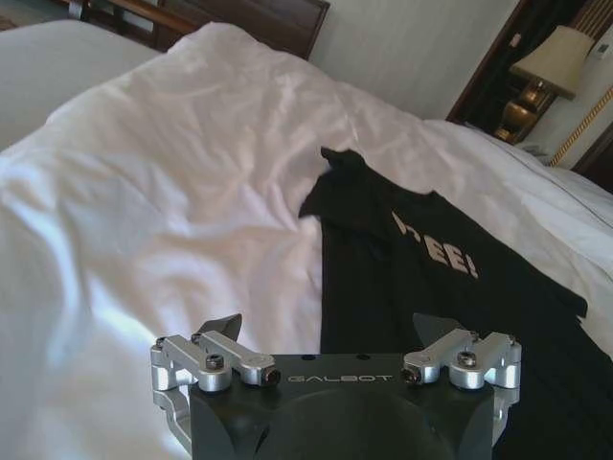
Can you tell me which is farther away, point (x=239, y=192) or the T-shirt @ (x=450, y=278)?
The T-shirt @ (x=450, y=278)
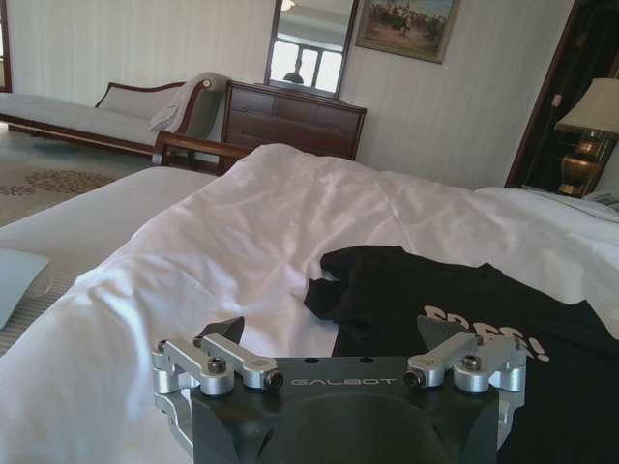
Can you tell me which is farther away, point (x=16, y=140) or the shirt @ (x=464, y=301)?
Point (x=16, y=140)
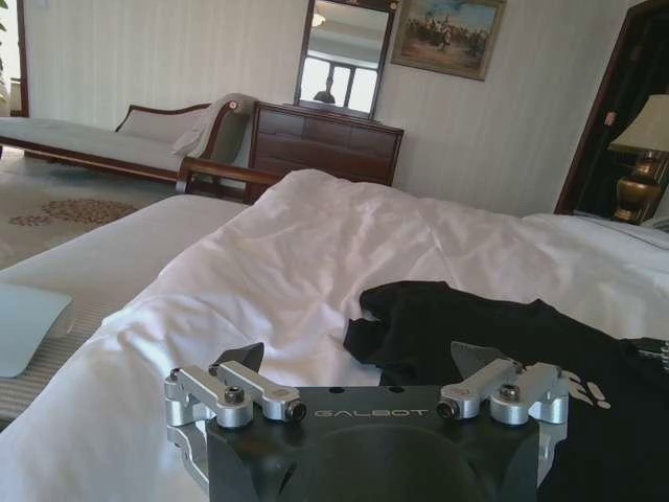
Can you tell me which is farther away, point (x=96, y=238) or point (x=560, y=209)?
Point (x=560, y=209)
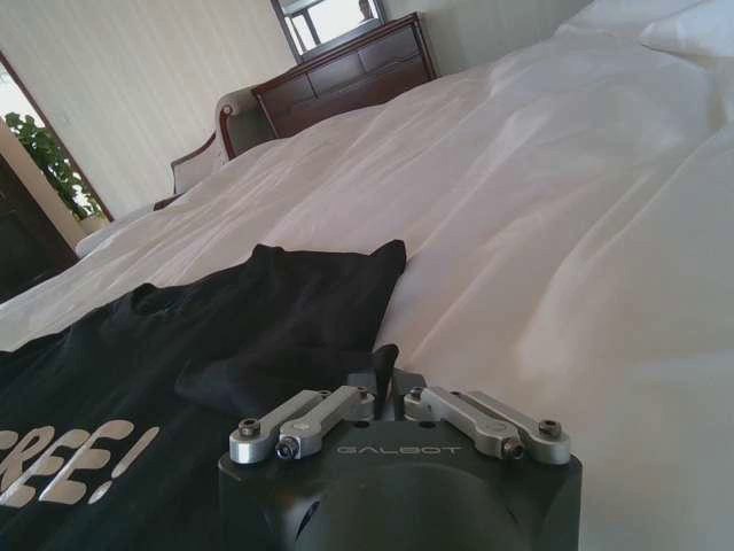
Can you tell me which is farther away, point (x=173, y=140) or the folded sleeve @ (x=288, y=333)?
Point (x=173, y=140)
